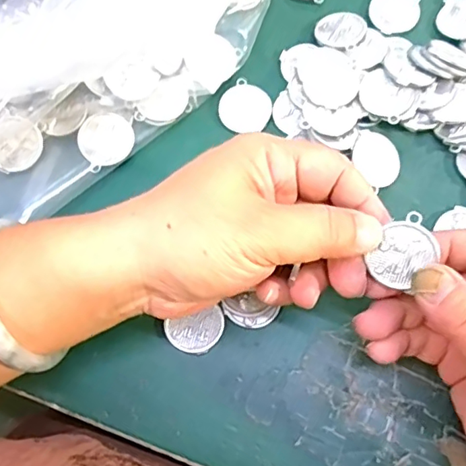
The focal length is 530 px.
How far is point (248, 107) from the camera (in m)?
0.300
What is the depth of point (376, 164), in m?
0.284
